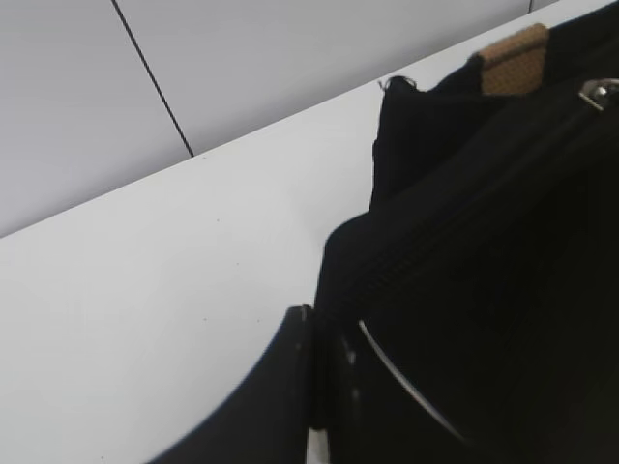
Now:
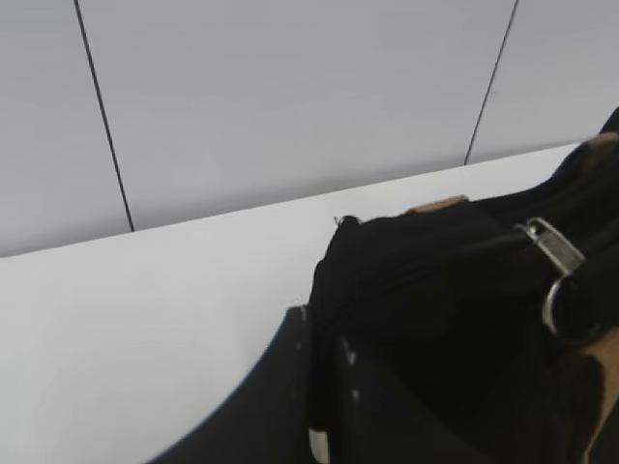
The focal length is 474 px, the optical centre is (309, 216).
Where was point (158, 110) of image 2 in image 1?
[184, 21]
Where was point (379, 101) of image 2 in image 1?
out of view
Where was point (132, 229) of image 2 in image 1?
[190, 155]
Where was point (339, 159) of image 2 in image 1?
[387, 36]
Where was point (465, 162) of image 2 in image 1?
[530, 9]
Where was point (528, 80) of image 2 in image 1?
out of view
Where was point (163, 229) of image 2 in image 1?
[221, 148]
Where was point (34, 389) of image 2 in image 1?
[138, 312]
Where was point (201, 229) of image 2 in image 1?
[257, 140]
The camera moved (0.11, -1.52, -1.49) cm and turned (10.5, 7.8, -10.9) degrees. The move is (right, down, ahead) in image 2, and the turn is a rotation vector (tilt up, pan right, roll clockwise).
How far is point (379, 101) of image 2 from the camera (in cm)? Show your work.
Match in image 1: out of view, so can't triangulate
Depth by eye ≈ 47.9 cm
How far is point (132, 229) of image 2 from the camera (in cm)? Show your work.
Match in image 1: (190, 155)
Lens distortion: small
Without the rotation = (190, 155) rotated by (-10.5, -7.8, 10.9) degrees = (127, 213)
Shift in y = 213 - 229 = -16 px
Pixels from centre = 213 - 216 = -3 px
Depth = (focal length × move down - pixels from centre × move ahead) / shift = (474 × (-1.52) - (-3) × (-1.49)) / (-16) = (-720.48 - 4.47) / (-16) = -724.95 / (-16) = 45.3 cm
